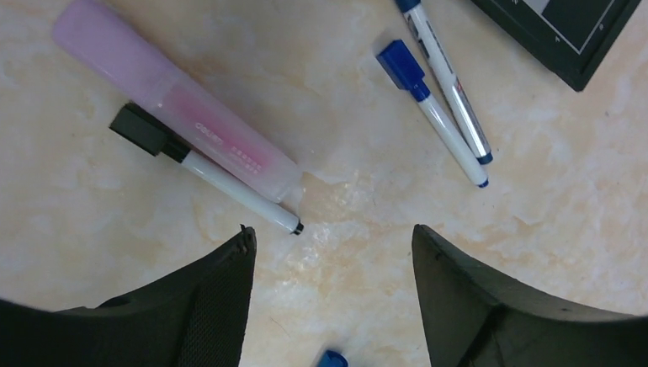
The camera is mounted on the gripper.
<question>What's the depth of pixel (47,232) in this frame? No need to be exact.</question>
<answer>Looking through the camera, pixel (47,232) is about 18 centimeters away.</answer>
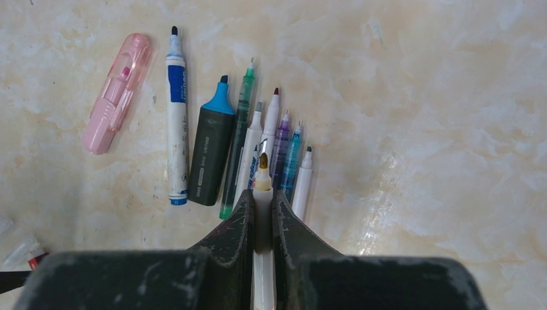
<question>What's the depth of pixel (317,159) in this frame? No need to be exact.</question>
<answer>Looking through the camera, pixel (317,159) is about 20 centimeters away.</answer>
